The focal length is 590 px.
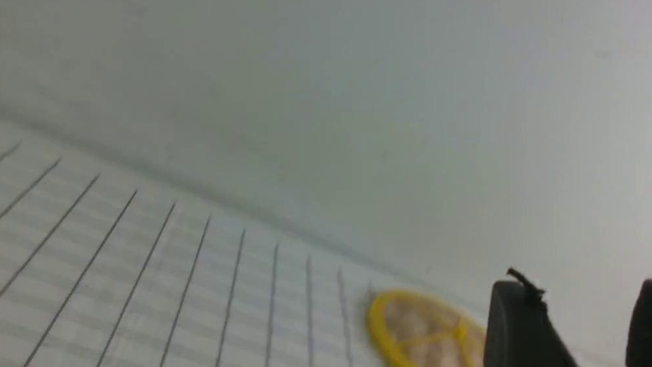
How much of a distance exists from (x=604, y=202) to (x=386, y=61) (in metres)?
0.393

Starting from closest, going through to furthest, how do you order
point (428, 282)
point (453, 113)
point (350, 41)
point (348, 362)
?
point (348, 362)
point (350, 41)
point (453, 113)
point (428, 282)

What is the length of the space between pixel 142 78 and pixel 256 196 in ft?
0.687

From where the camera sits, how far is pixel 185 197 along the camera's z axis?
77.5 cm

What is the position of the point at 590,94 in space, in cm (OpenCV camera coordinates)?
(35.0, -11.8, 76.4)

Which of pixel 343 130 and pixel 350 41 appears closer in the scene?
pixel 350 41

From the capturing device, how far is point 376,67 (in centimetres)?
72.9

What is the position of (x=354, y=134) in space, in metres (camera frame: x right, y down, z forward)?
(0.037, -0.064, 0.771)

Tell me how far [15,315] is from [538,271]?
702mm

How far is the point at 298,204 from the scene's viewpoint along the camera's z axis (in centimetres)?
81.7

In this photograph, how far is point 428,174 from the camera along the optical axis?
804 millimetres

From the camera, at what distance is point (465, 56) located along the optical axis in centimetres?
72.8

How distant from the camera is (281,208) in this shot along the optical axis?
2.683ft

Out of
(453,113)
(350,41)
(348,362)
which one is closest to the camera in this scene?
(348,362)

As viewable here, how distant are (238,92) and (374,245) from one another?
0.970 feet

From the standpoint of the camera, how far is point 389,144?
779 millimetres

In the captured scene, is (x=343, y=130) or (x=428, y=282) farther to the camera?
(x=428, y=282)

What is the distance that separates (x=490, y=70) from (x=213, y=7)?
34.7 cm

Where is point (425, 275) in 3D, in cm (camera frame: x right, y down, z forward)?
(15.0, 13.8, 88.3)

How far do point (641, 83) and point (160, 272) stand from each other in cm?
64.5

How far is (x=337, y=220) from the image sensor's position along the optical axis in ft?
2.731

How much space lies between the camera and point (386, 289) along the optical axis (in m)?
0.827

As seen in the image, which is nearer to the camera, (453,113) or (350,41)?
(350,41)
